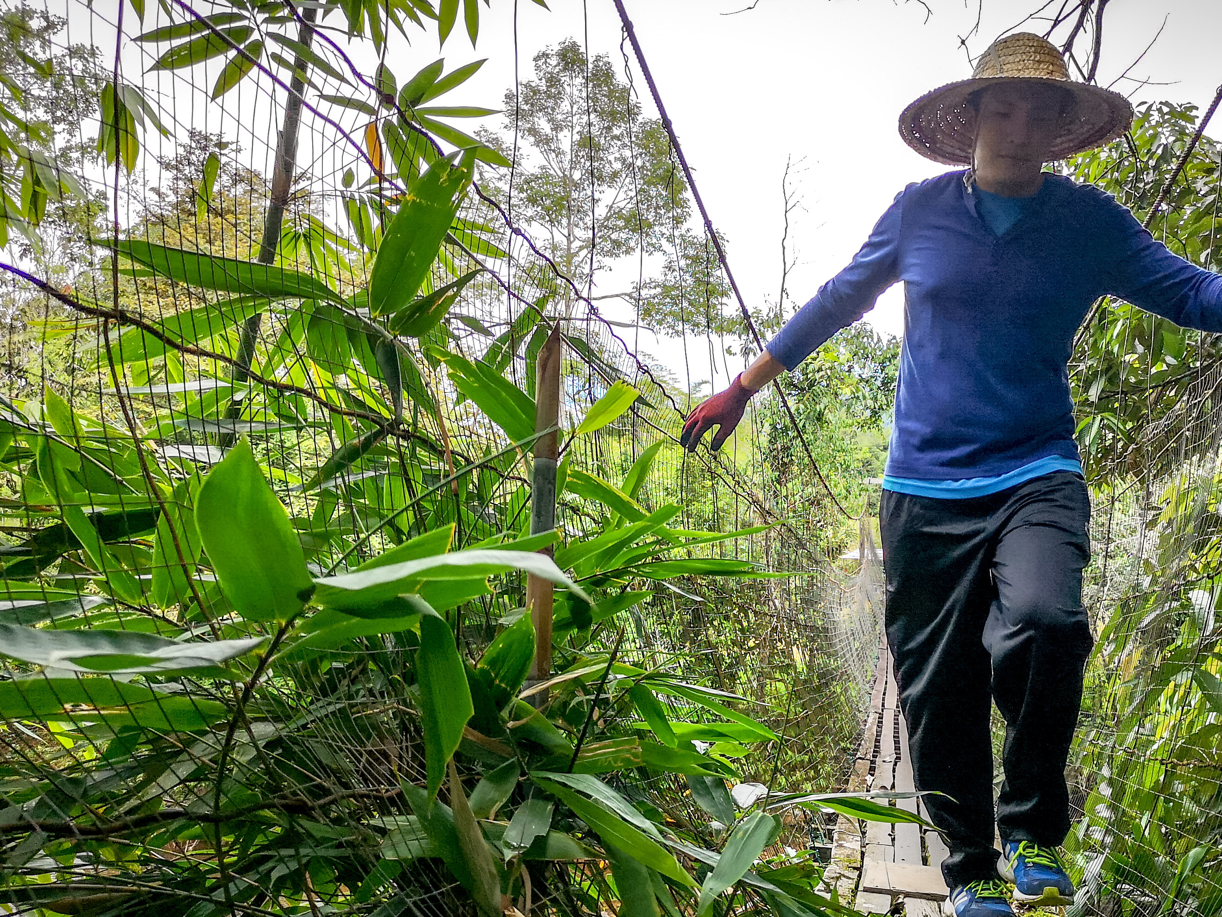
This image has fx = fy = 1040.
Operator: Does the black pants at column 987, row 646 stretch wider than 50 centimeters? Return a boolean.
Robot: false
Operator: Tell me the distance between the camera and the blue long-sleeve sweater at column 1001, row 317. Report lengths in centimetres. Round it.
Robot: approx. 202 centimeters
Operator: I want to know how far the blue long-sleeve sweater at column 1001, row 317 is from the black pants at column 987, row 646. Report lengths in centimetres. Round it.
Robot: approx. 65 centimeters
